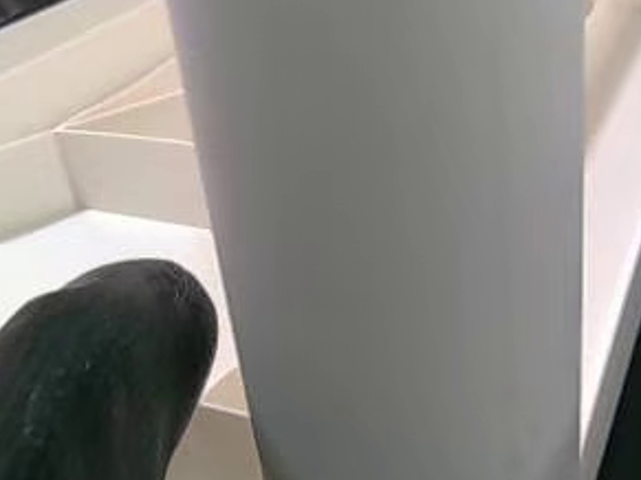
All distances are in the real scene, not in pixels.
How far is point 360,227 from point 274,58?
16mm

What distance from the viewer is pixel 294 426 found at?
8.7 cm

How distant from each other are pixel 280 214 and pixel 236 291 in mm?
13

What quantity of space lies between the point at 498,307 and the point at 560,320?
0.034ft

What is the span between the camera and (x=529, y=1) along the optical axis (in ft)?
0.23

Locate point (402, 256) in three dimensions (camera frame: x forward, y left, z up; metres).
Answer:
(0.075, -0.007, -0.001)

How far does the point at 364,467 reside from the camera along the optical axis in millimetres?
84

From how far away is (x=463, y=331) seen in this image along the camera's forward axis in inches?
3.11

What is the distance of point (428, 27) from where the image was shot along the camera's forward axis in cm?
6.8

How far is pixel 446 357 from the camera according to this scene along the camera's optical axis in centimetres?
7.9

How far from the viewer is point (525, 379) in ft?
0.28

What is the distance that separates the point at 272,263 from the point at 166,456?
0.02 metres

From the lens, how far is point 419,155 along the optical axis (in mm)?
72

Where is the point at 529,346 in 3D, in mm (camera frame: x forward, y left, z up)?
(84, -20, -10)

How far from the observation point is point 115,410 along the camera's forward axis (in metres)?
0.07

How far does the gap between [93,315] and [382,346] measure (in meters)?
0.03

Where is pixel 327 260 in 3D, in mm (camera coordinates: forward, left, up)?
(77, -1, -2)
